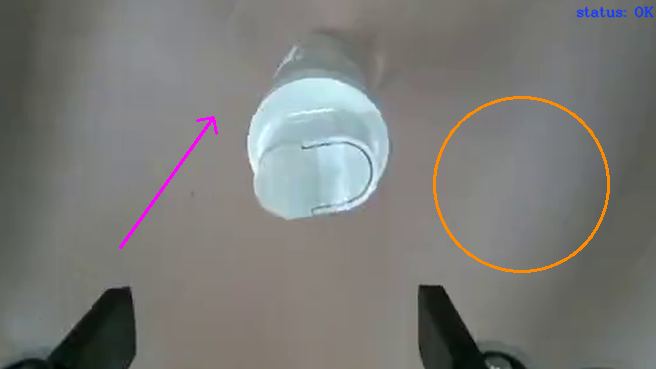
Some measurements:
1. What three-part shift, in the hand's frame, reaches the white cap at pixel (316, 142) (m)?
0.012 m right / 0.043 m up / 0.027 m forward.
